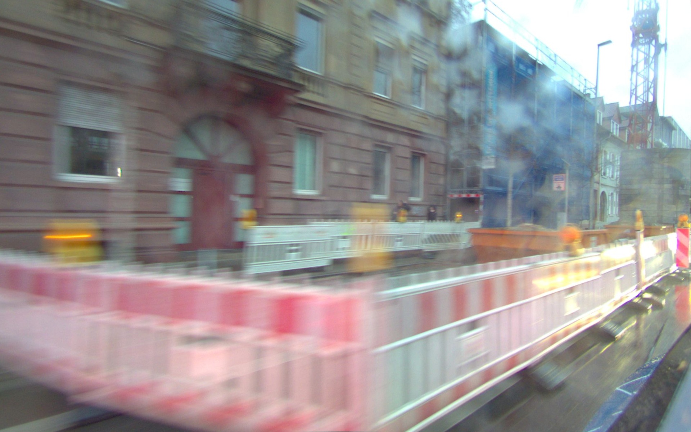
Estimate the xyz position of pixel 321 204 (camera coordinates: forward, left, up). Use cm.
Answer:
(1101, 58, 22)

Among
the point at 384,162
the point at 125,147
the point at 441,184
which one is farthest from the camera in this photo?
the point at 441,184

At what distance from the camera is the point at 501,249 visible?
709 cm

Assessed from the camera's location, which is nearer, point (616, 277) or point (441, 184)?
point (616, 277)

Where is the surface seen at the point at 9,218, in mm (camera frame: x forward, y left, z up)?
(6426, 5956, -116)

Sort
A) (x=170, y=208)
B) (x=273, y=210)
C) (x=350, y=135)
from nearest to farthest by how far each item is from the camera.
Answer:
(x=170, y=208), (x=273, y=210), (x=350, y=135)

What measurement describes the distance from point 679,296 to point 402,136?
9227mm

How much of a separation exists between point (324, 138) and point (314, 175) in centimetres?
120

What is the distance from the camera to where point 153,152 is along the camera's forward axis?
7.98 metres

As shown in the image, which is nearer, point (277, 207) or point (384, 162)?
point (277, 207)

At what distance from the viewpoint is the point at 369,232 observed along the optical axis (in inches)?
381

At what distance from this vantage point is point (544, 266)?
21.9ft

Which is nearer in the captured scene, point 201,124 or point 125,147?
point 125,147

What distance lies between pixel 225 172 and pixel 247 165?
0.71 metres

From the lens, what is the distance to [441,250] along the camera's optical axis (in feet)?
41.3

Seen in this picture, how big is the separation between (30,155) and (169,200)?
252 centimetres

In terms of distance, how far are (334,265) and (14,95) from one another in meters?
7.02

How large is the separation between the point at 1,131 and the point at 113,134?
6.09ft

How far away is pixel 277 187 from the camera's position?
9.99 m

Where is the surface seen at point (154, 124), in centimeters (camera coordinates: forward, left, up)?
(791, 412, 186)

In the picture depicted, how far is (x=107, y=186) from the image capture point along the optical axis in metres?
7.37

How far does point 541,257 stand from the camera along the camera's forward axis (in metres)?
6.59

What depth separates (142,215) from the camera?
782cm
